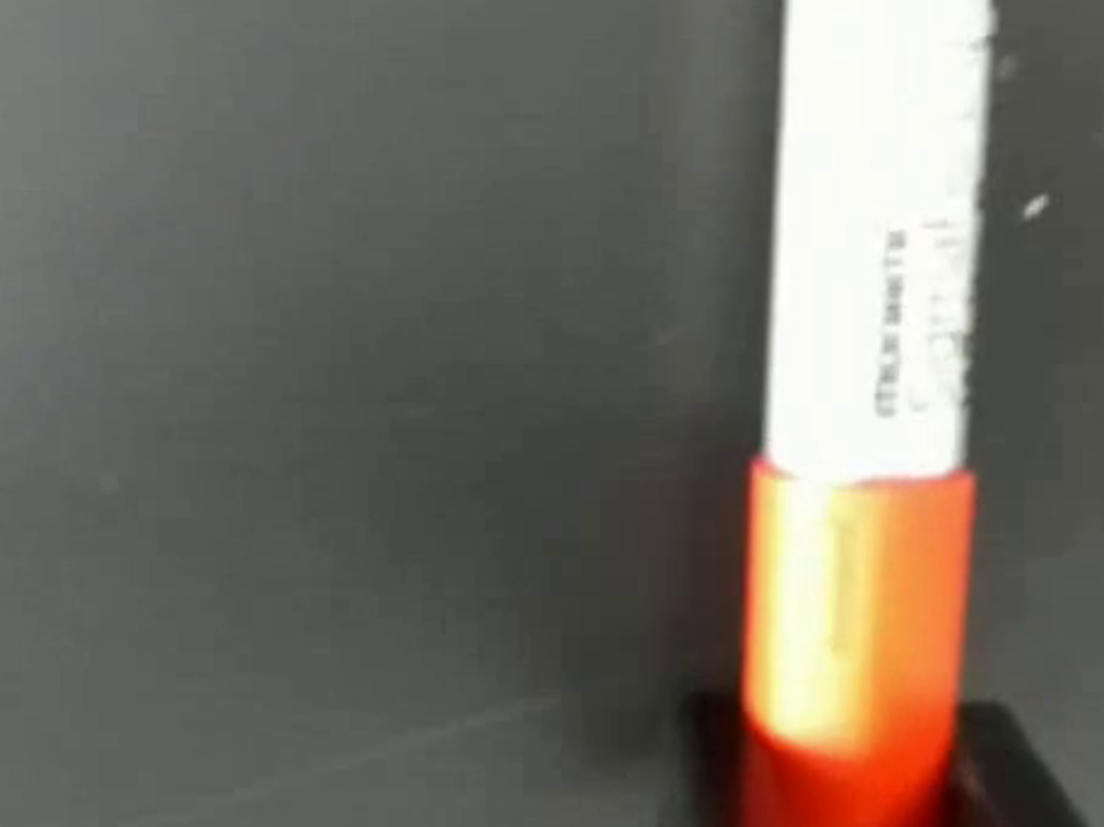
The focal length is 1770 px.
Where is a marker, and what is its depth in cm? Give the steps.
Position in the image: (861, 490)
Endpoints: (769, 361), (964, 373)
Span in pixels = √((964 − 769)² + (373 − 361)²) = 195 px
Physical span ≈ 1.6 cm
Depth = focal length × physical span / span in pixels = 1770 × 1.6 / 195 = 14.5 cm
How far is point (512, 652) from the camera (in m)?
0.17
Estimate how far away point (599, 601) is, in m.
0.17
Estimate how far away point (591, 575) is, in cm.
16.9
